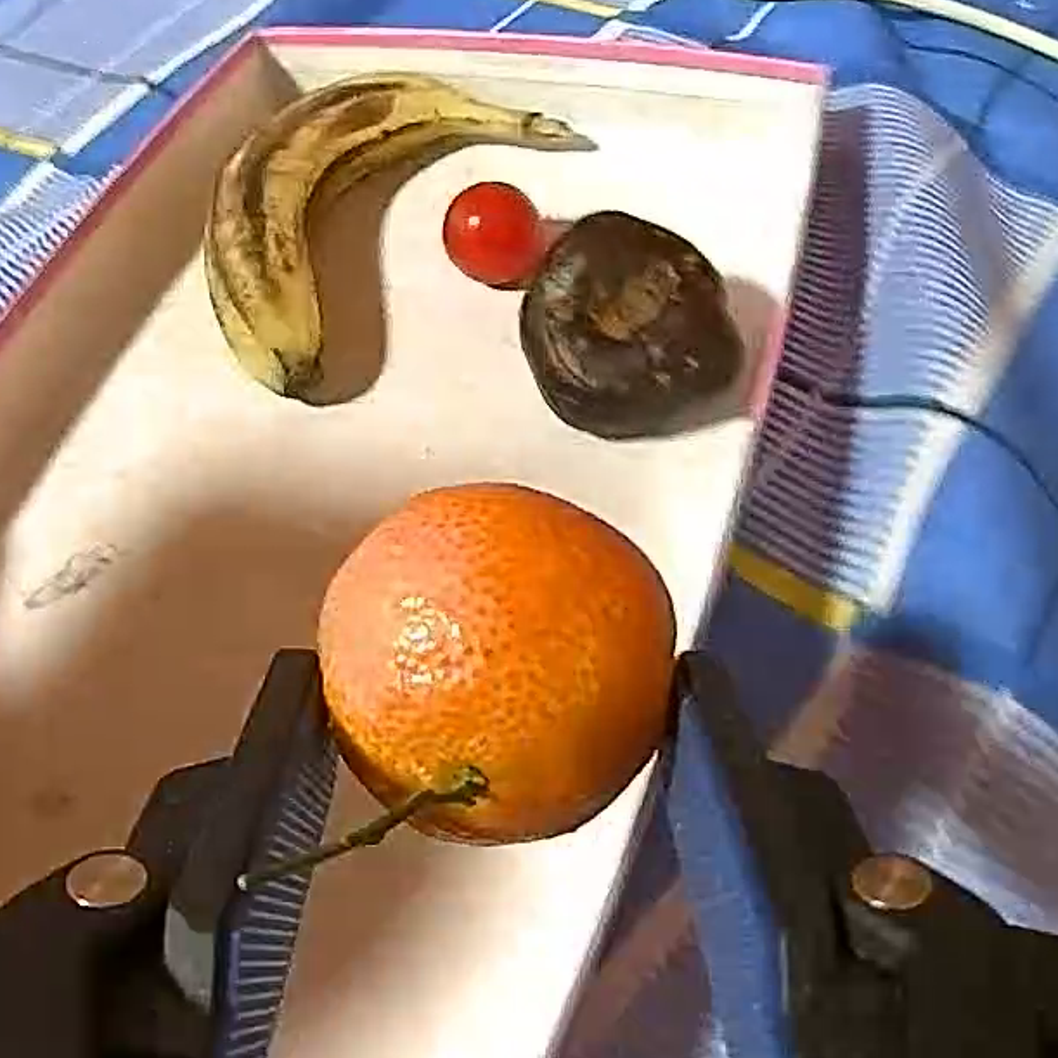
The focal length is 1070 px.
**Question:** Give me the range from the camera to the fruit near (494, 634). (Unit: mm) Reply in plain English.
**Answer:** From the viewpoint of this photo, the fruit near (494, 634) is 103 mm away.

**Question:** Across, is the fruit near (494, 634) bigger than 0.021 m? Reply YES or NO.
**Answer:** YES

